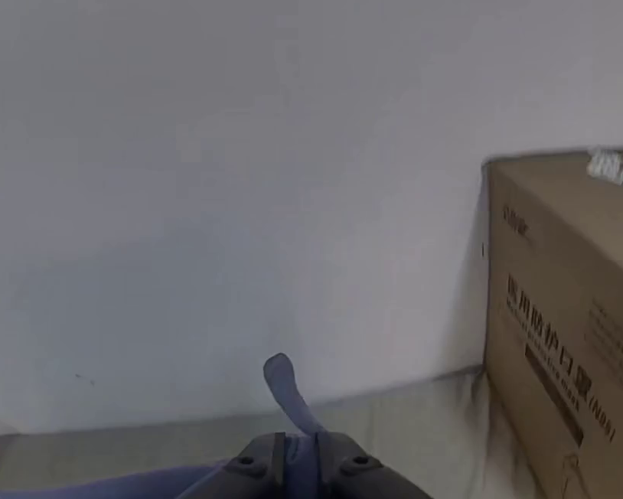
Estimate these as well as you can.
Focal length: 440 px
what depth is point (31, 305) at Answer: approximately 81 centimeters
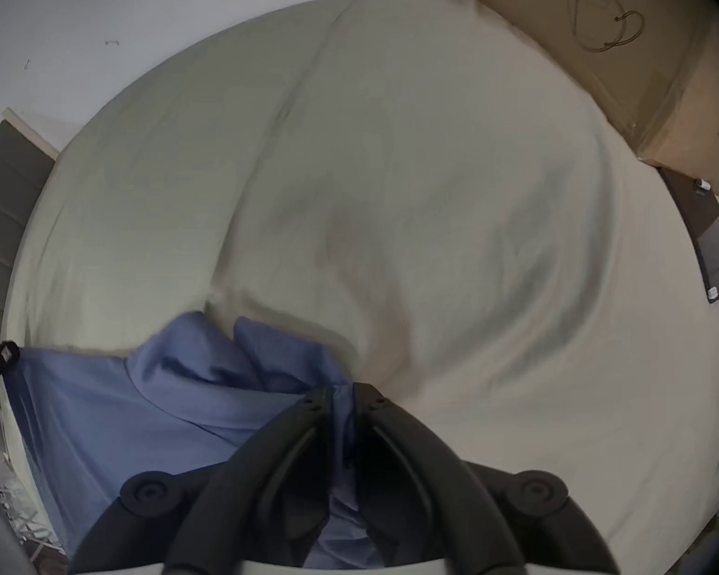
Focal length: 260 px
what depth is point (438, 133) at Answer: approximately 17 centimeters
